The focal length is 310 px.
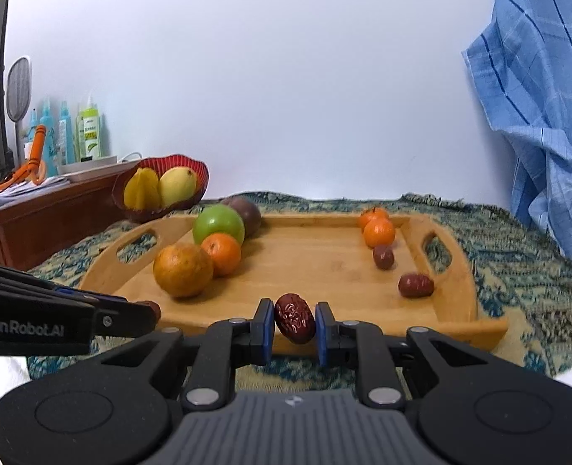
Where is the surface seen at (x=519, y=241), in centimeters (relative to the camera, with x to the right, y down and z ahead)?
(34.4, 1.3, 36.7)

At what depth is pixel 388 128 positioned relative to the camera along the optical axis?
694 mm

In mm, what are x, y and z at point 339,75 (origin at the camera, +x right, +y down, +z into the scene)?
(128, -379, 679)

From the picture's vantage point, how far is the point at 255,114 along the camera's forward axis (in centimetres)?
74.9

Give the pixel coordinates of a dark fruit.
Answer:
(245, 215)

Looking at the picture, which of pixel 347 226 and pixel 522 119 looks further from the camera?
pixel 522 119

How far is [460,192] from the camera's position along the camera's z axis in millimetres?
698

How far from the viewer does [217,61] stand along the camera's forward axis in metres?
0.723

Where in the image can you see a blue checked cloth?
[558,103]

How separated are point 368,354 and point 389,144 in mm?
711

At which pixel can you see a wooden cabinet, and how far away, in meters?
(48, 216), 0.469 meters

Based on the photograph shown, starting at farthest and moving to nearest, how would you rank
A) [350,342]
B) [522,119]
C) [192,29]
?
[192,29] > [522,119] > [350,342]

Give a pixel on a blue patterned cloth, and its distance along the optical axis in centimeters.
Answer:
(529, 258), 30.9 centimeters

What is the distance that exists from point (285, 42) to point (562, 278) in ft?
2.464

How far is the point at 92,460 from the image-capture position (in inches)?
1.31

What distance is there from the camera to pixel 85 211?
1.865ft

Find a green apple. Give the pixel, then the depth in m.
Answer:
[218, 225], 0.320 m

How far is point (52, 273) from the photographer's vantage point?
0.351 metres

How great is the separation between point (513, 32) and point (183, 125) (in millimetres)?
896

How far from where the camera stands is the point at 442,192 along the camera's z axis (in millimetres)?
709

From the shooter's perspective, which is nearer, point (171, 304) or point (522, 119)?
point (171, 304)

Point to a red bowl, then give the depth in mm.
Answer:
[161, 191], 569 mm

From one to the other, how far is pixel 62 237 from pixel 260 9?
2.340 feet
